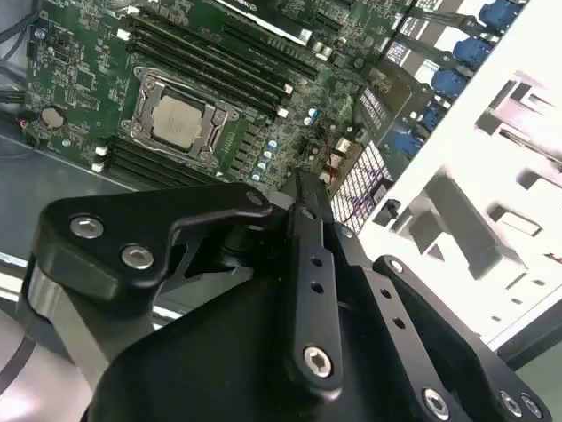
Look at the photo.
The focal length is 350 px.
the spot at (486, 27) depth value ... 0.187 m.
depth to the spot at (349, 135) ... 0.338 m.
depth reading for the spot at (78, 73) ... 0.321 m.
